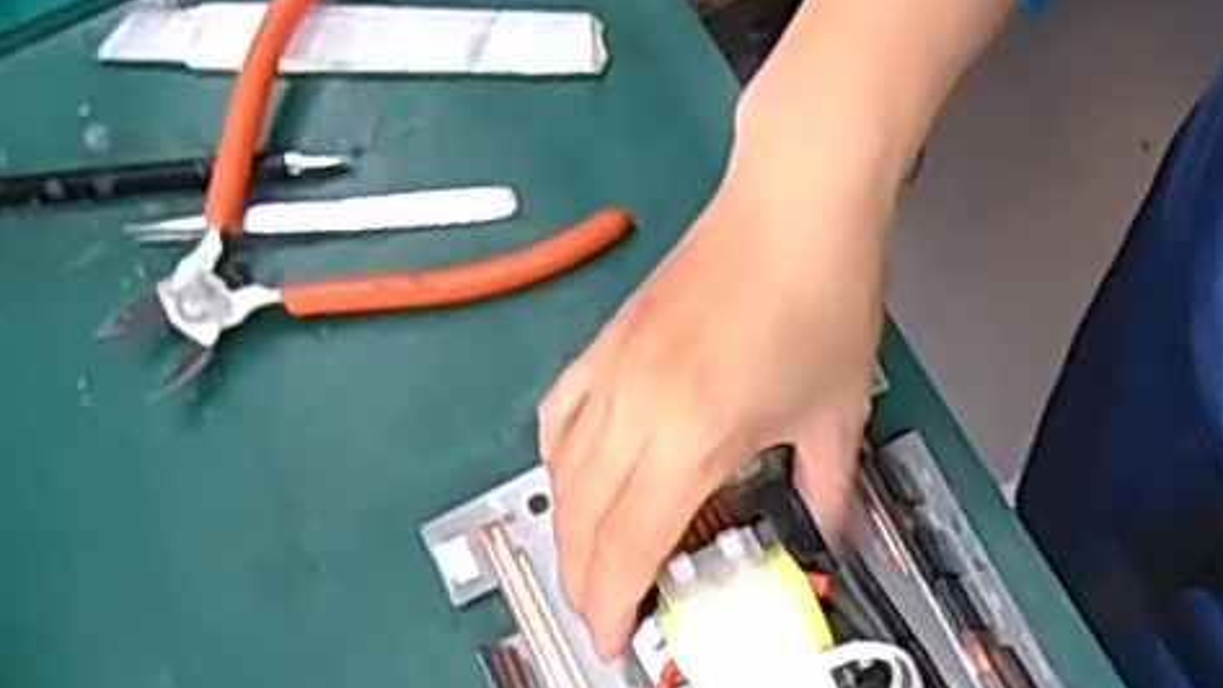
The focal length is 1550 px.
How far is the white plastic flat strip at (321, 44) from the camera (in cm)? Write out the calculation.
Endpoints: (106, 35), (609, 51)
Physical size ≈ 16.0 cm
Size in the image = √((609 - 106)² + (51 - 35)²) = 503 px
Distance = focal length × physical size / size in the image = 1550 × 16.0 / 503 = 49.3 cm
